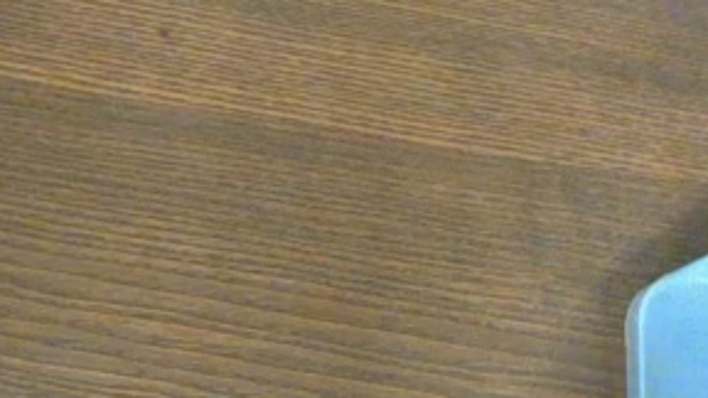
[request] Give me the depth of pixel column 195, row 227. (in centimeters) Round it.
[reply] 27 cm
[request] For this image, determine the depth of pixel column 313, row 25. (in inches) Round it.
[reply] 12 in
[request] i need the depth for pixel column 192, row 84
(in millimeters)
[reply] 288 mm
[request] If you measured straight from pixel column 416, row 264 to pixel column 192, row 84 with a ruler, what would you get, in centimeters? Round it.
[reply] 10 cm
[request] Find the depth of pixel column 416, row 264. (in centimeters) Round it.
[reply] 28 cm
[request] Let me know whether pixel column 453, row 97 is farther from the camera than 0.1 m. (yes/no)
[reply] yes
